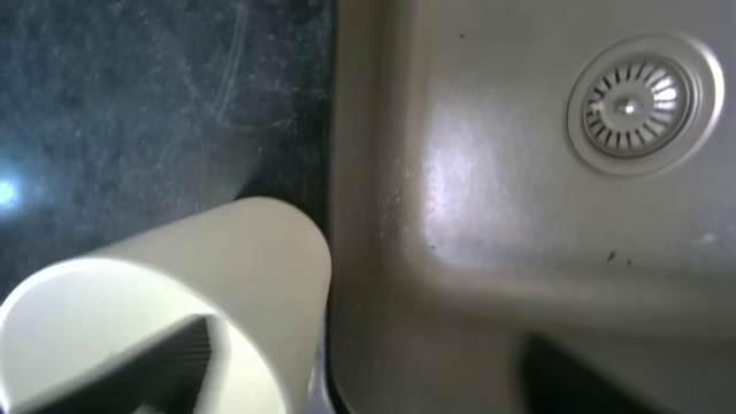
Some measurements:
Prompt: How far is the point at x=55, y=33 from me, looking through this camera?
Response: About 0.152 metres

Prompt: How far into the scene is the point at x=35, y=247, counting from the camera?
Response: About 0.184 metres

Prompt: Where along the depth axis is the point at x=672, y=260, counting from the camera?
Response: About 0.157 metres

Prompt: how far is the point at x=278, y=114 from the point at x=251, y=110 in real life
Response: About 0.012 metres

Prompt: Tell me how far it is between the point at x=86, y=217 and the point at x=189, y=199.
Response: About 0.053 metres

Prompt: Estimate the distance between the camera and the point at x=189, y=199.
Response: About 0.170 metres

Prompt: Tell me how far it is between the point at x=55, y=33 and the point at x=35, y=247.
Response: About 0.103 metres

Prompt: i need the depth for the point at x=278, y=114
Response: About 0.153 metres

